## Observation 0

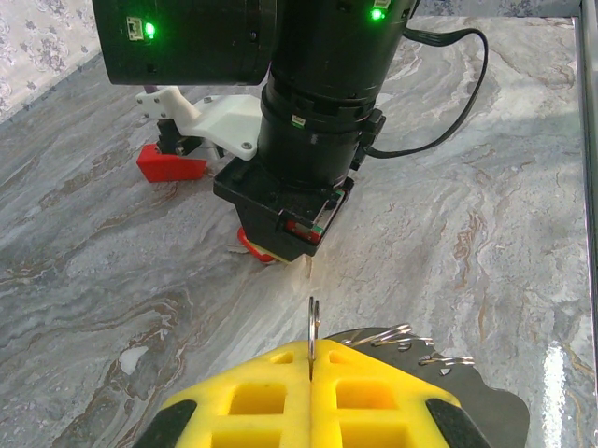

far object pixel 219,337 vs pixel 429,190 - Pixel 429,190
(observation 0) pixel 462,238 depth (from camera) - 11.4 inches
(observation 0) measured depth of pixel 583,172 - 12.4 inches
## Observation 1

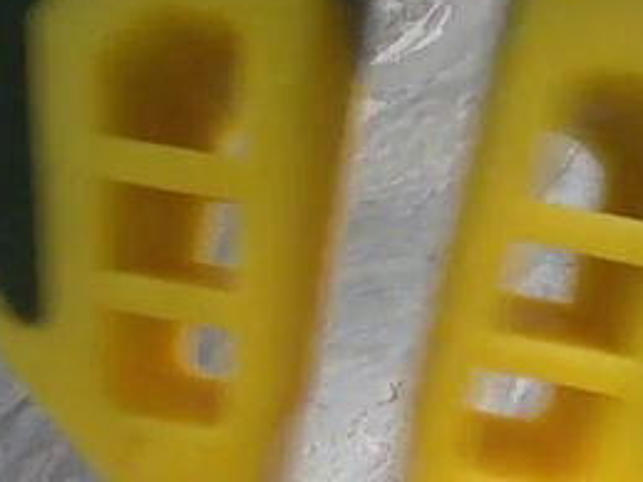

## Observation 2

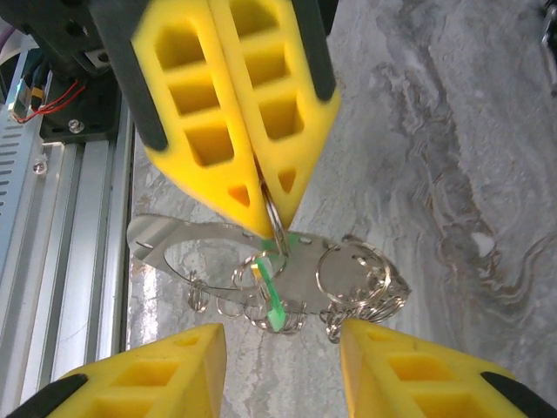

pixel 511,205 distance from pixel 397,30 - 9.9 inches
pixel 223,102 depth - 3.2 inches
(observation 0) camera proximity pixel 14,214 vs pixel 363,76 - Pixel 363,76
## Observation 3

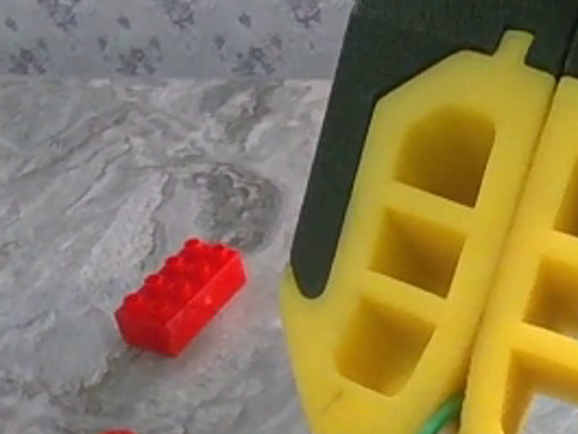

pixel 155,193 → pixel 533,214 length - 18.5 inches
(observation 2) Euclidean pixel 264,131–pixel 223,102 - 0.5 inches
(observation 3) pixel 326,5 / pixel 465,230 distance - 25.6 inches
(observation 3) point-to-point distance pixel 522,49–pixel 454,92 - 0.3 inches
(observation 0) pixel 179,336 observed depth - 10.7 inches
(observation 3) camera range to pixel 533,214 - 3.6 inches
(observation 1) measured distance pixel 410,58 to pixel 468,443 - 16.9 inches
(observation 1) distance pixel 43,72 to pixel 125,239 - 0.5 inches
